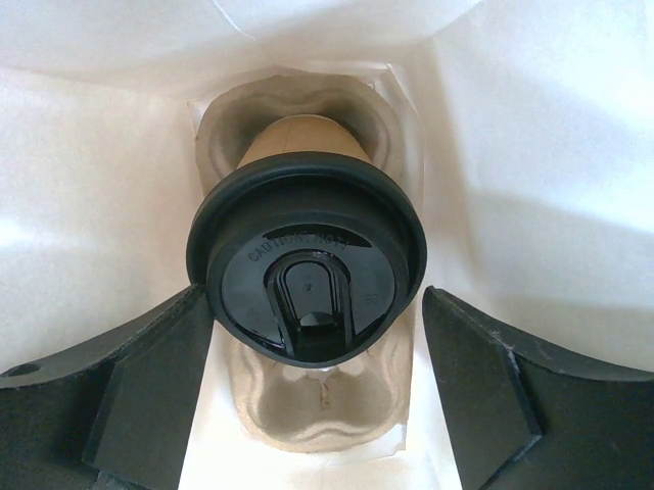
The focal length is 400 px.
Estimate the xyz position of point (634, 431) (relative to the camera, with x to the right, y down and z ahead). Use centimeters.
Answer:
(4.1, 2.5, 5.3)

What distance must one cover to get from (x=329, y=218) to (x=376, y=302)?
39mm

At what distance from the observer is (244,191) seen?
13.5cm

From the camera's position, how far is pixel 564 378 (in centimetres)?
6.5

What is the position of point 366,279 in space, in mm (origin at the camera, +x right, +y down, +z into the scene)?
(13, 11, 140)

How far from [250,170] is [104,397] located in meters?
0.081

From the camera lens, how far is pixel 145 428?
0.302 ft

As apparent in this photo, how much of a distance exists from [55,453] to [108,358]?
0.065 ft

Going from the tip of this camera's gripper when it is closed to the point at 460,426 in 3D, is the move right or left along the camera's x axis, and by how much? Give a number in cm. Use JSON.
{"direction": "right", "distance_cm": 4.1}

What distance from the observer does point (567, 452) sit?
0.065m

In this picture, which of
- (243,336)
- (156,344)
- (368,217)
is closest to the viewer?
(156,344)

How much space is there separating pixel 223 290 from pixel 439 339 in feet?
0.247

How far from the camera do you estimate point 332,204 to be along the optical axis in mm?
128

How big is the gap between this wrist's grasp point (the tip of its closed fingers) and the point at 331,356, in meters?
0.026

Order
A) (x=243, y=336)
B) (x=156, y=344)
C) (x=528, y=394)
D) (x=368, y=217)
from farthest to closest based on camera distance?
(x=243, y=336)
(x=368, y=217)
(x=156, y=344)
(x=528, y=394)

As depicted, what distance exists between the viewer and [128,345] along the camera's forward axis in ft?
0.292

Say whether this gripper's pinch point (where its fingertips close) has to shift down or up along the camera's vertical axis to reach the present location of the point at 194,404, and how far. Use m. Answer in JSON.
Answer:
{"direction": "down", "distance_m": 0.032}

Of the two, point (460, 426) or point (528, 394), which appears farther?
point (460, 426)

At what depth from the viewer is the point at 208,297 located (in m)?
0.142

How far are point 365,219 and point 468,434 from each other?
0.221ft

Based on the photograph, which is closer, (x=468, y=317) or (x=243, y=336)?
(x=468, y=317)

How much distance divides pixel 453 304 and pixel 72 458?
10.0 cm

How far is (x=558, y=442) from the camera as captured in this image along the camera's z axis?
2.59 inches

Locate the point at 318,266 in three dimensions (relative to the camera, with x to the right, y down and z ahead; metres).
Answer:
(-0.003, 0.007, 0.138)

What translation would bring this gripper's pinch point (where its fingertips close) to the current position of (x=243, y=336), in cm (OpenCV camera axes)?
(-2.8, 1.5, 0.2)

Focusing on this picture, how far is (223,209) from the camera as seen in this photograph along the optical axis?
5.38 inches

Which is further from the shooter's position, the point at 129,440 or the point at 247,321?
the point at 247,321
